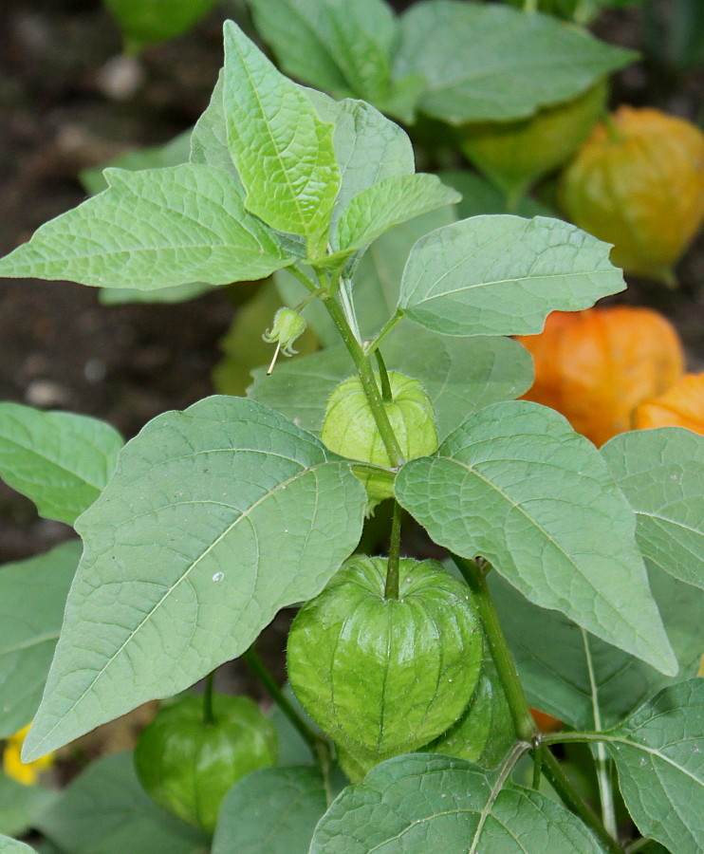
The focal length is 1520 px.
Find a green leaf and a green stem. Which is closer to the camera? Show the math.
Green leaf: at (193, 556), depth ~ 33.9 cm
Green stem: at (497, 645), depth ~ 38.5 cm
Compare the depths: 33.9 < 38.5
Answer: green leaf
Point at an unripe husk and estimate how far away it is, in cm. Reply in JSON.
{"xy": [384, 658], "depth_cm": 36.1}
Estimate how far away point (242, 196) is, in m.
0.358
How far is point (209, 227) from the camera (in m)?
0.346
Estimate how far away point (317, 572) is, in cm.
33.4
